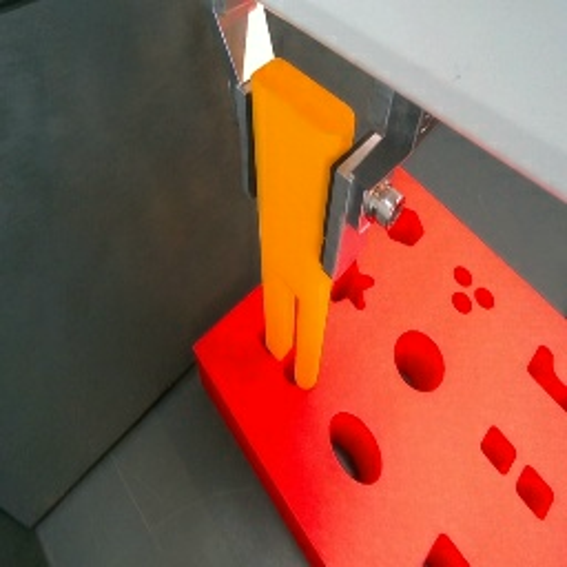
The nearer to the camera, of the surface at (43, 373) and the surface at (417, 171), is the surface at (43, 373).
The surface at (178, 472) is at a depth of 25 cm.
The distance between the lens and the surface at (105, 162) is 23 cm.
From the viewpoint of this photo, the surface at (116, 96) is 23 cm away.
